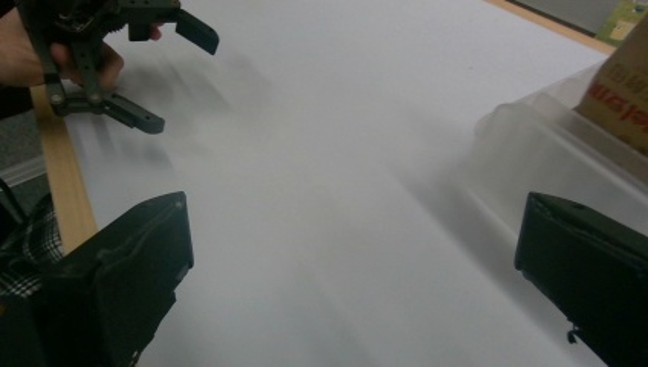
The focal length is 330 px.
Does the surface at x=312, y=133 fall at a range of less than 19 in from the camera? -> yes
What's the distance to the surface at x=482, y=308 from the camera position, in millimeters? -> 206 mm
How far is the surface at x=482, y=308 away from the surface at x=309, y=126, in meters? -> 0.197 m
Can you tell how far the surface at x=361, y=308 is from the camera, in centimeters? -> 20.8 cm
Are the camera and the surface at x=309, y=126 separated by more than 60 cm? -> no
